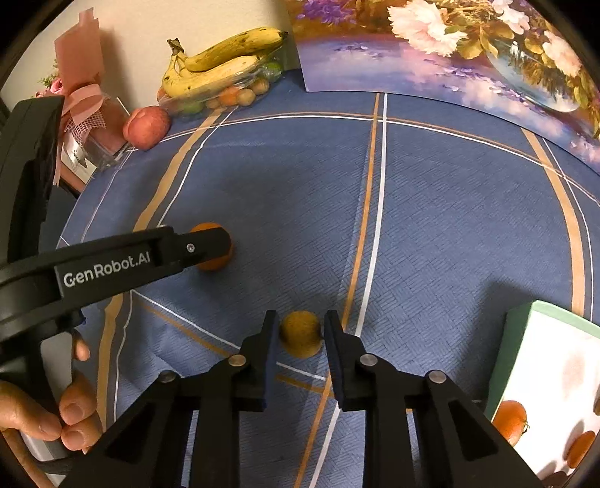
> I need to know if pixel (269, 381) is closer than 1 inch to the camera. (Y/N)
N
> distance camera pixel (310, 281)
Pixel (310, 281) appears at a camera distance of 5.7 inches.
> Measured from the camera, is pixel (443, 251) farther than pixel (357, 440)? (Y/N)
Y
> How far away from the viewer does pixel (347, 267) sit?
Pixel (347, 267) is at a depth of 5.6 inches.
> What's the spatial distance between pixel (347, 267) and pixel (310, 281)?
Going straight from pixel (347, 267) to pixel (310, 281) covers 1.0 inches.
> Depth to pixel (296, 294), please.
The range from the camera to pixel (296, 294) is 5.6 inches.
